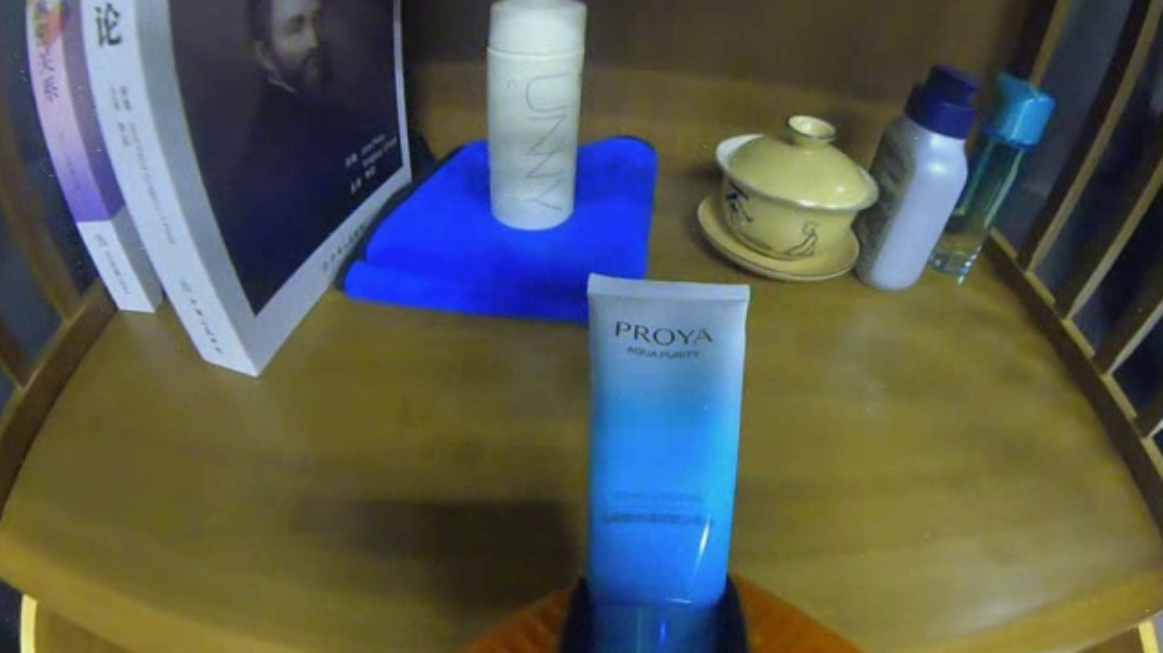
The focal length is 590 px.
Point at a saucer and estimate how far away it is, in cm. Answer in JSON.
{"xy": [808, 267], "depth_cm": 28.9}
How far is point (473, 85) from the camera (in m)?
0.318
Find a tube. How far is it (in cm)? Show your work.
Pixel: (664, 327)
Edge pixels: (590, 475), (734, 485)
Apparent span = √((734 - 590)² + (485 - 475)²) = 144 px
True span ≈ 3.1 cm
Distance = focal length × true span / apparent span = 590 × 3.1 / 144 = 12.7 cm
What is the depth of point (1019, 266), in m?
0.329
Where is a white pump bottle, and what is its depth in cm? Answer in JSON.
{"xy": [536, 47], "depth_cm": 21.3}
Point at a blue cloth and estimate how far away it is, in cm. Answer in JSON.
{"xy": [448, 258], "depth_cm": 25.2}
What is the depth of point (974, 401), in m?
0.252
